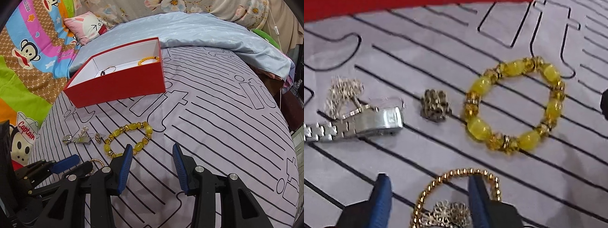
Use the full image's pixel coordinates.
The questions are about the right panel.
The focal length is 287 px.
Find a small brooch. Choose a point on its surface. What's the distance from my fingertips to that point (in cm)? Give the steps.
Where the fingertips would meet: pixel (427, 180), depth: about 13.1 cm
Small brooch: pixel (435, 106), depth: about 15.1 cm
Ahead = object depth - fingertip depth = 15.1 - 13.1 = 2.0 cm
Right of the fingertips: about 0.4 cm
Down from the fingertips: about -3.5 cm
Total distance = sqrt(ahead^2 + right^2 + down^2) = sqrt(2.0^2 + 0.4^2 + (-3.5)^2) = 4.1 cm
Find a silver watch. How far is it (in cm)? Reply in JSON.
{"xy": [316, 129], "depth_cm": 14.4}
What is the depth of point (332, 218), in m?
0.12
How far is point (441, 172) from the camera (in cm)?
14.2
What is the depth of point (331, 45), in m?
0.18
